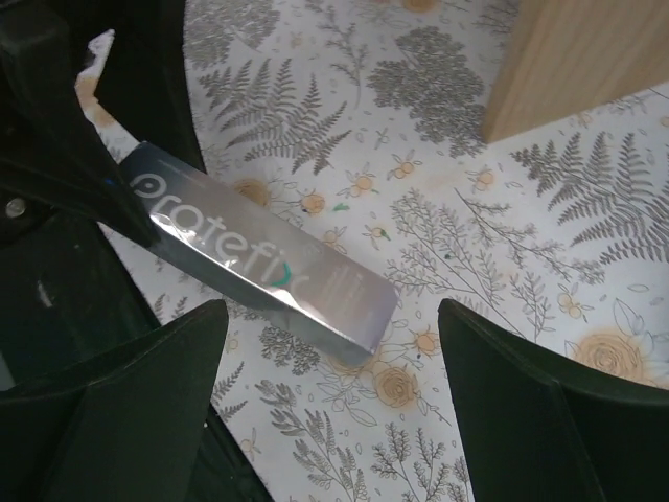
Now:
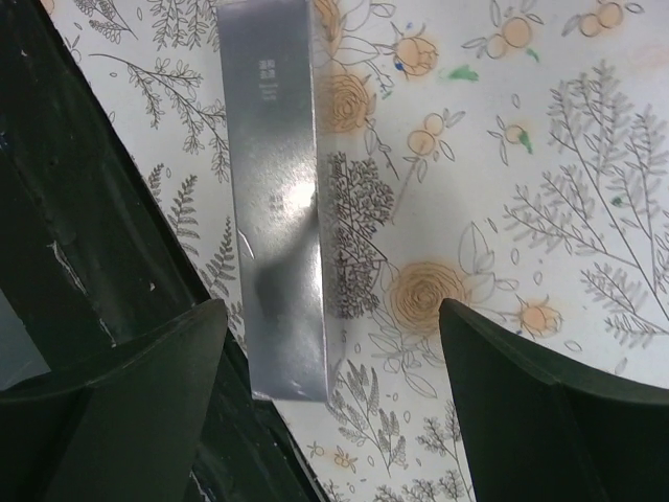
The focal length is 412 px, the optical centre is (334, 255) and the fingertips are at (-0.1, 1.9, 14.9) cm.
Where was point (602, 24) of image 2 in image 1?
[405, 172]
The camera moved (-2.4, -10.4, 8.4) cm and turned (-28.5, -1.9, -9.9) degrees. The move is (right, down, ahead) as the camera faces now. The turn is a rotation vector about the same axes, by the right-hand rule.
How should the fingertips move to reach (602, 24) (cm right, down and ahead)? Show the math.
Match in image 1: (405, 172)
Lens distortion: small
With the camera's turn undone = (405, 172) rotated by (28.5, 1.9, 9.9) degrees = (478, -69)
Parallax in x = 478 - 602 = -124 px
Pixels from centre = 478 - 334 = 144 px
Depth = (focal length · move right - pixels from centre · move ahead) / parallax = (412 · (-2.4) - 144 · 8.4) / (-124) = (-988.8 - 1209.6) / (-124) = -2198.4 / (-124) = 17.7 cm
Right of the camera ≈ 11.7 cm
Down from the camera ≈ -10.1 cm
From the fingertips = (right, down, depth) - fingertips = (11.7, -10.1, 17.7) - (-0.1, 1.9, 14.9) = (11.8, -12.0, 2.8) cm
Between the fingers? no
